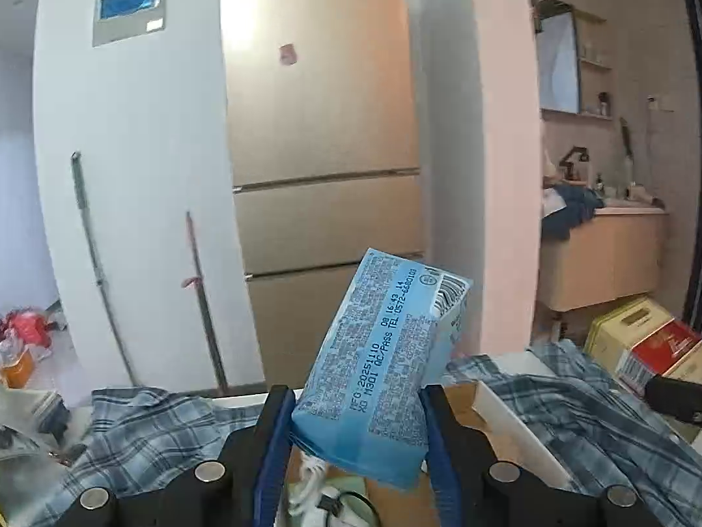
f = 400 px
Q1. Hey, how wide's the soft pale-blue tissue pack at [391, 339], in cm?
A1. 3.6 cm

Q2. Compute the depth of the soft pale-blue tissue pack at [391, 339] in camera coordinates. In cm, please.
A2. 12.2 cm

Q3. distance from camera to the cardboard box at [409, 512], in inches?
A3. 12.4 in

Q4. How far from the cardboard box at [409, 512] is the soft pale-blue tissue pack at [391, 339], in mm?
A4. 267 mm

